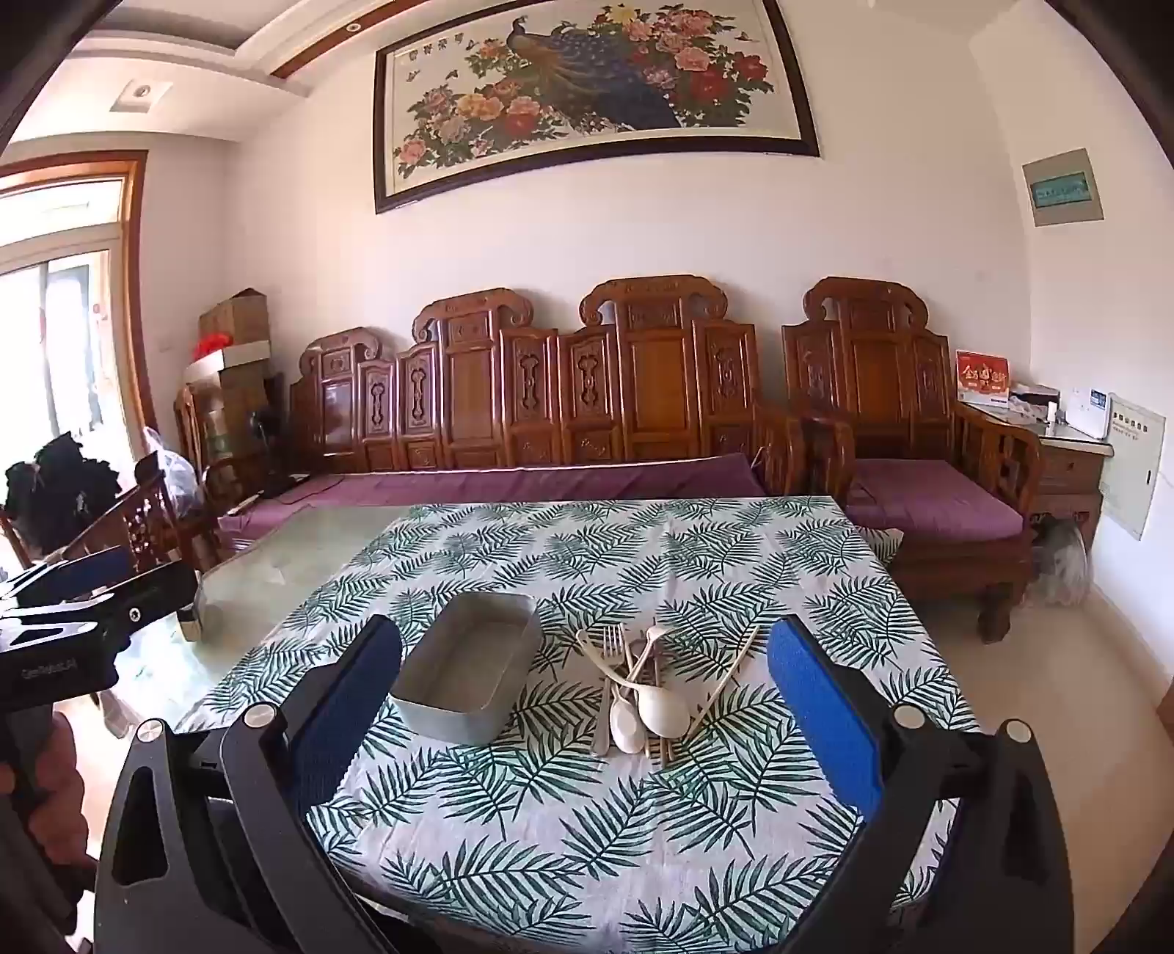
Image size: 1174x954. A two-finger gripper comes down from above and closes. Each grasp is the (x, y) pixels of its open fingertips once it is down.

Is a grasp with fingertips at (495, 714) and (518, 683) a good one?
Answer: No

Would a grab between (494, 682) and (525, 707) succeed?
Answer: Yes

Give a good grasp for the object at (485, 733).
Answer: [[483, 699], [519, 729]]

